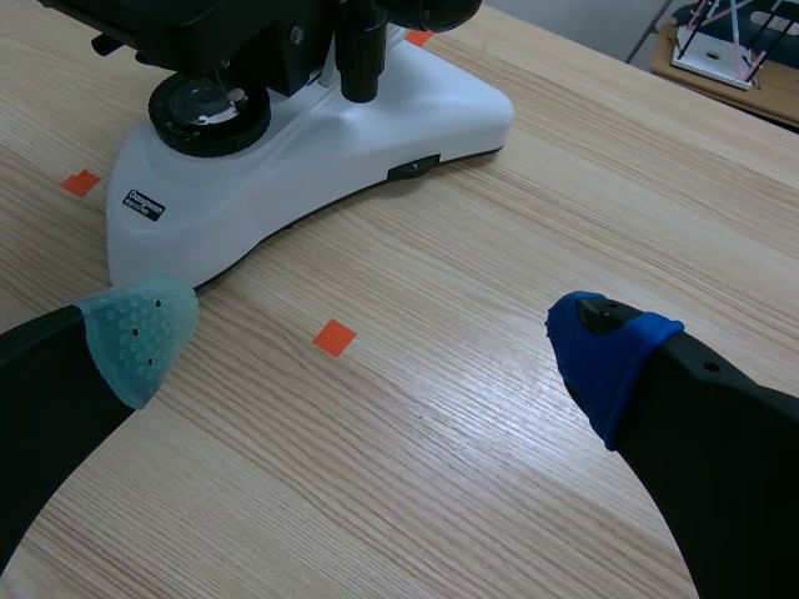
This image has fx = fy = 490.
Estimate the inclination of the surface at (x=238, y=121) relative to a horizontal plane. ~9°.
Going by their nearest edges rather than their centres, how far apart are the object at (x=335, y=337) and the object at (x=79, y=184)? ~19.7 centimeters.
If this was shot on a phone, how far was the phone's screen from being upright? ~61°.
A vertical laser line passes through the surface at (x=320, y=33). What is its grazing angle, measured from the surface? ~10°.
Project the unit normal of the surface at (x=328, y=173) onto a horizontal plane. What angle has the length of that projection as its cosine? ~3°.
